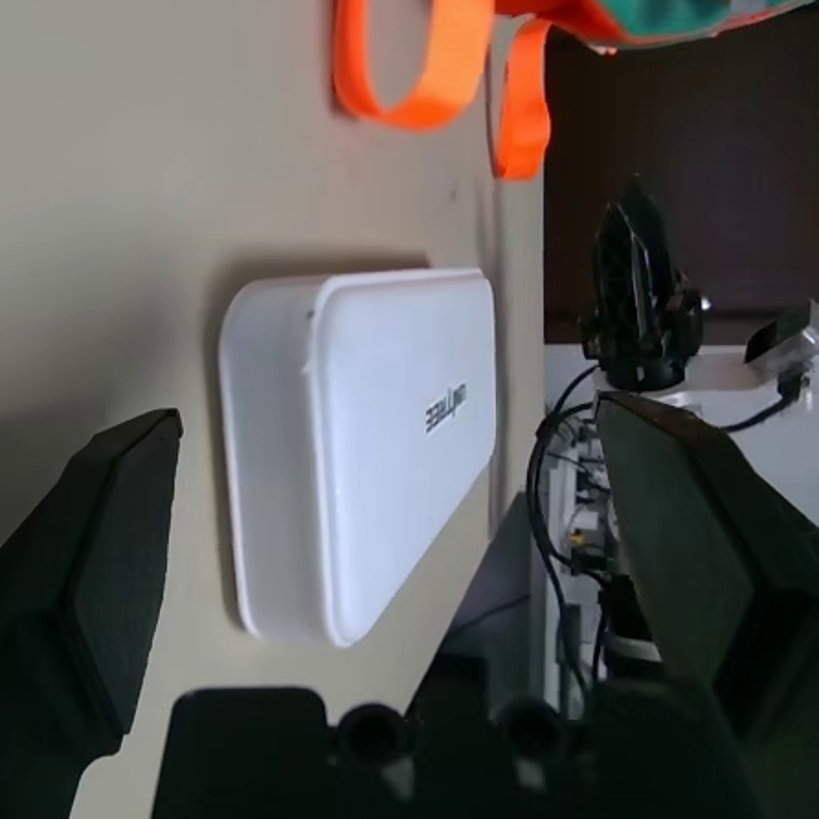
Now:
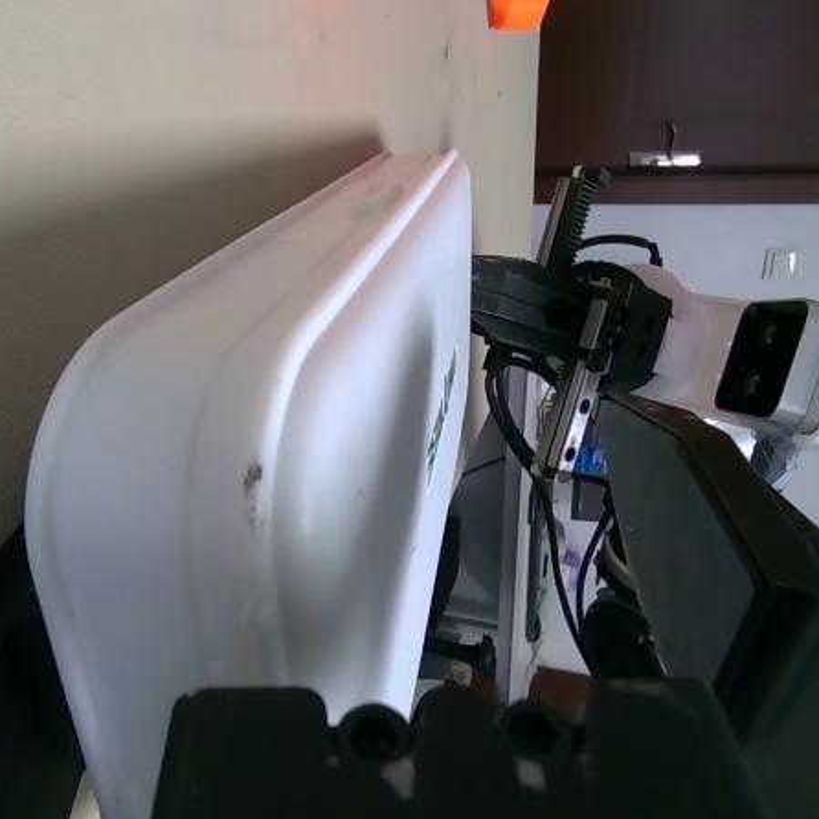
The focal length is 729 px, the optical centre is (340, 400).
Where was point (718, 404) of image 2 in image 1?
hidden
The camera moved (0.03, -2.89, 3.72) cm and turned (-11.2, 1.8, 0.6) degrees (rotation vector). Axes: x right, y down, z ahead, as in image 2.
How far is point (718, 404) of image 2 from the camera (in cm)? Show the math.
In image 1: hidden, so can't triangulate
Depth by eye ≈ 27.7 cm
